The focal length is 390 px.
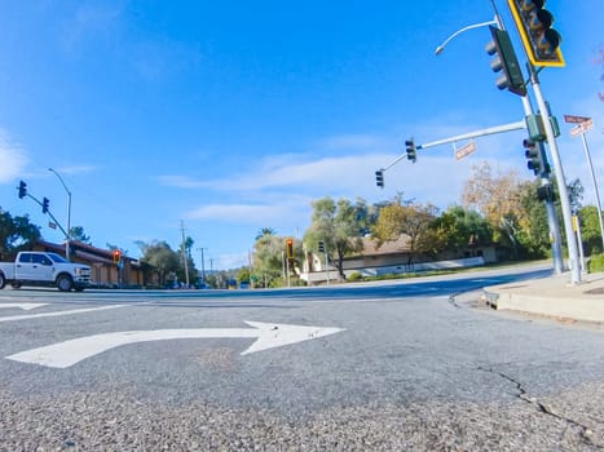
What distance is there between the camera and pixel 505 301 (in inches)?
359

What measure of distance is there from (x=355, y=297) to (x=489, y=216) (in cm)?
4719

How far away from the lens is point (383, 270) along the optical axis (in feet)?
181

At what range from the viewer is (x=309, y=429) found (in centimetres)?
210

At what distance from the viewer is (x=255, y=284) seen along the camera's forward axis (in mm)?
70259

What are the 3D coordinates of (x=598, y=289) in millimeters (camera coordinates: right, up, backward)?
(5815, -1267, -8151)

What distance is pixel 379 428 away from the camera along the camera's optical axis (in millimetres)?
2139

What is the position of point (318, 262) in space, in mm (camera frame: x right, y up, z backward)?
(2296, -5481, -57719)

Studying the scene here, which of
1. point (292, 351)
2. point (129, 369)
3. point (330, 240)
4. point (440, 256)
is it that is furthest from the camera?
point (440, 256)

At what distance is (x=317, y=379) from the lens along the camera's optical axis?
10.1ft

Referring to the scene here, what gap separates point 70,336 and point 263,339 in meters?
2.42

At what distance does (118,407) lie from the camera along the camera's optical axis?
232 cm

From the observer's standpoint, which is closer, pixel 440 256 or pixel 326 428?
pixel 326 428

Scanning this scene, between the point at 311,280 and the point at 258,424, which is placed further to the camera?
the point at 311,280

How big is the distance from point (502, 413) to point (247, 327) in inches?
158

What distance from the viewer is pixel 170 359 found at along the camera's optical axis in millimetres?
3628

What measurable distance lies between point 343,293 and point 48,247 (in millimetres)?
43450

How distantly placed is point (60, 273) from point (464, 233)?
2093 inches

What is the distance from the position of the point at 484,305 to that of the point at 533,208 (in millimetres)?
49388

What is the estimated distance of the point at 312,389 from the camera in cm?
281

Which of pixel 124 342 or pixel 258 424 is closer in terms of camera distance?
pixel 258 424

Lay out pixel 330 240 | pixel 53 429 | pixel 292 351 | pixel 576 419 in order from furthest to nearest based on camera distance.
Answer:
pixel 330 240, pixel 292 351, pixel 576 419, pixel 53 429

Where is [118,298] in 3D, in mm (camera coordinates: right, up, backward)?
(-6066, -2405, -12206)
